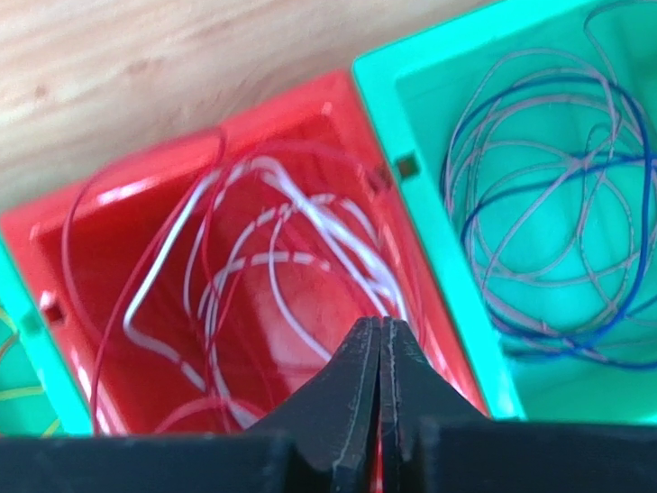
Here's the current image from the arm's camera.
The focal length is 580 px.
Estimate the camera's range to the point at (x=339, y=139). Use cm. Answer: 17.8
Is the camera more than 40 centimeters away from the point at (x=404, y=5)? Answer: no
Estimate how far from the lens the point at (x=90, y=409) is. Use cm. Answer: 19.5
Find how much deeper the point at (x=117, y=117) is than the point at (x=145, y=184) in this image. Use cm. Answer: 7.9
depth from camera for the point at (x=199, y=251)
Use cm. Answer: 26.1
Camera distance of the point at (x=176, y=77), in cm? Answer: 25.8
